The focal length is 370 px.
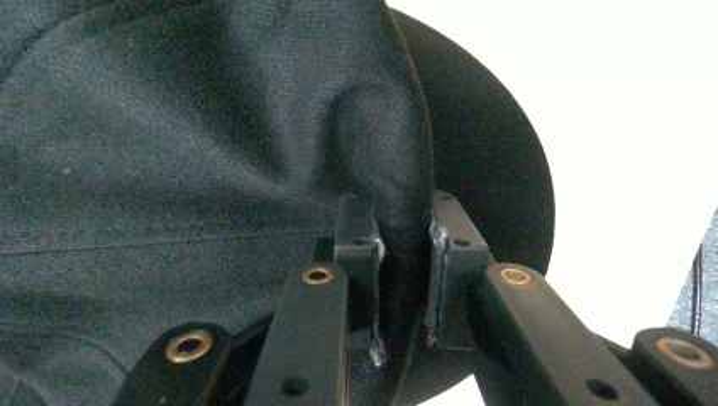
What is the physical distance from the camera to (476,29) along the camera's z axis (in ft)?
0.645

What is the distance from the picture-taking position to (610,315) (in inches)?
7.70

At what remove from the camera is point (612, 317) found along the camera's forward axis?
0.195 metres

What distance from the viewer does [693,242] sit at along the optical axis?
183 mm
